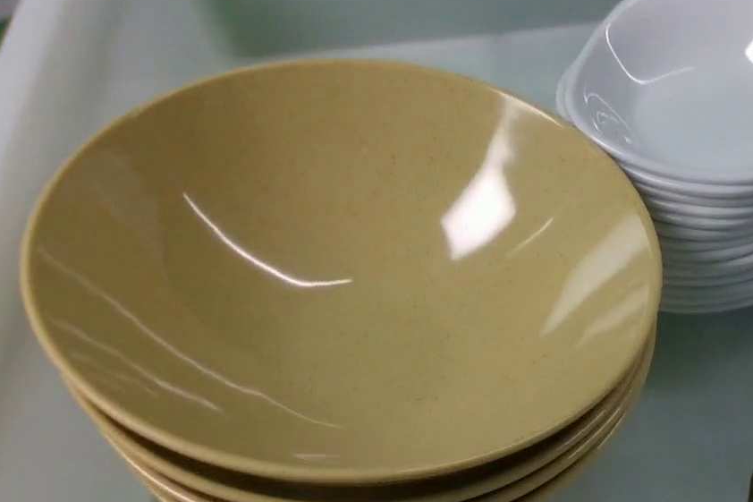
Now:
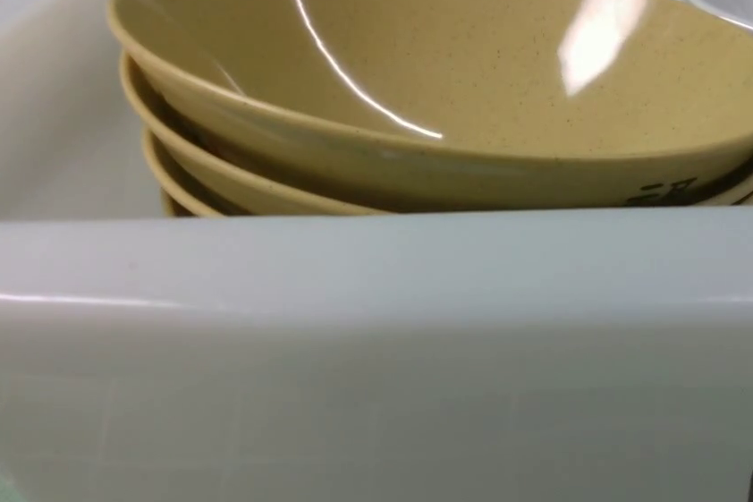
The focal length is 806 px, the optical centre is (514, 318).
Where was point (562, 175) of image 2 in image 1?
[453, 466]
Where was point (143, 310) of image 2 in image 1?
out of view
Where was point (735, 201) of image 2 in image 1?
[607, 407]
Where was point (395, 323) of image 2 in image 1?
out of view
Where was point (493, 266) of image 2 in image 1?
out of view
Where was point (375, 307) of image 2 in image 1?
out of view
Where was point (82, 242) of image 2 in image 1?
out of view
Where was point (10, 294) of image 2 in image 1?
out of view
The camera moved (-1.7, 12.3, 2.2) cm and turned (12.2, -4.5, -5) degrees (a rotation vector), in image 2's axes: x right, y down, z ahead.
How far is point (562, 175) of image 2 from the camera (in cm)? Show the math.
Same point in image 1: (453, 466)
Lens distortion: small
With the camera's turn undone = (453, 466) rotated by (-12.2, 4.5, 5) degrees = (493, 649)
Parallax in y = 649 - 175 = 474 px
Pixels from centre = 649 - 318 = 331 px
Depth = (focal length * move down - pixels from centre * move ahead) / parallax = (806 * 12.3 - 331 * 2.2) / 474 = (9913.8 - 728.2) / 474 = 9185.6 / 474 = 19.4 cm
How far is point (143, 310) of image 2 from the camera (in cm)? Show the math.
Same point in image 1: out of view, so can't triangulate
Depth by eye: about 13.5 cm
